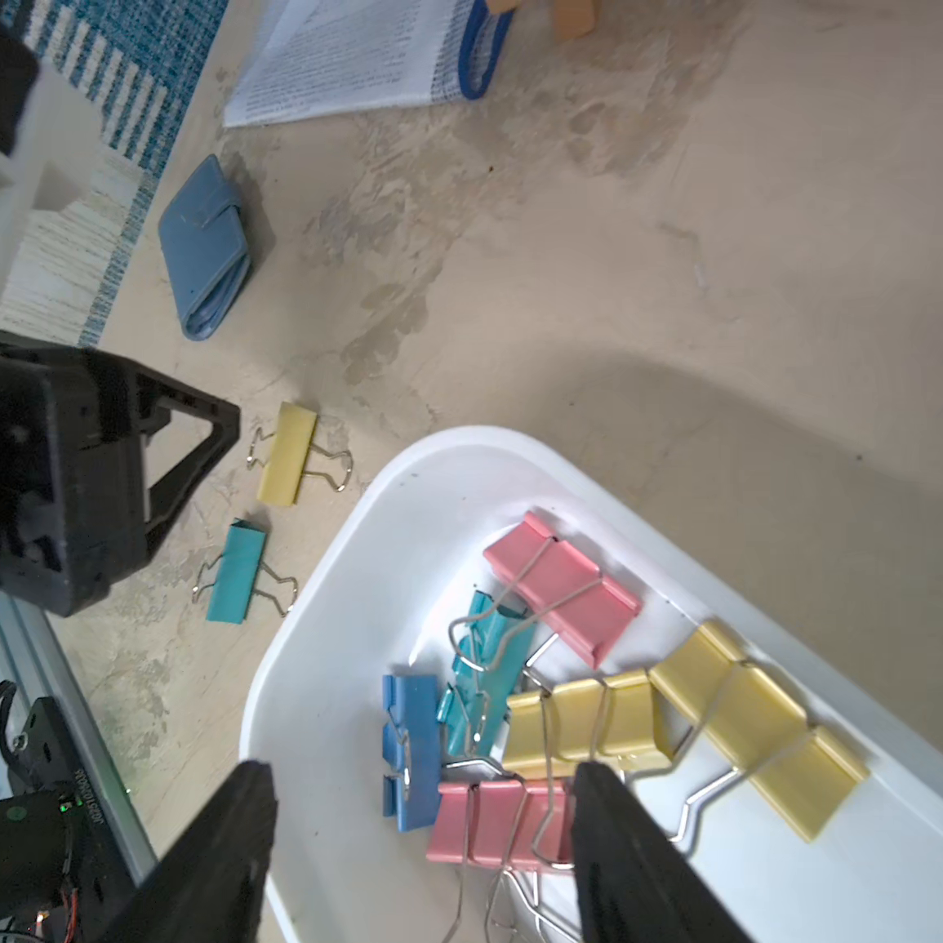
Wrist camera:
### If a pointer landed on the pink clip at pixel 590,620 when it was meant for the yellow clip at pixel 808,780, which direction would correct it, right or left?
right

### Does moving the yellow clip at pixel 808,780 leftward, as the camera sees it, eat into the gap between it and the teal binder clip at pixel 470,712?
yes

